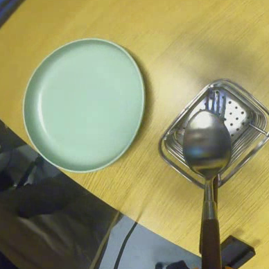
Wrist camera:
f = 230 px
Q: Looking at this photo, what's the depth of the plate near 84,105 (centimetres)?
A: Its depth is about 34.7 cm.
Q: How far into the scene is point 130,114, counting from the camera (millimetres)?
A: About 318 mm from the camera.
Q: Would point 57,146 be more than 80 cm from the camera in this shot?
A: nope
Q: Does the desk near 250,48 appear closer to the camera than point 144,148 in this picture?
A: yep
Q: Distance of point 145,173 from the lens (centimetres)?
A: Its depth is about 34.4 cm.
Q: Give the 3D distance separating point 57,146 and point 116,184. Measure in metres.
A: Roughly 0.123 m in a straight line.
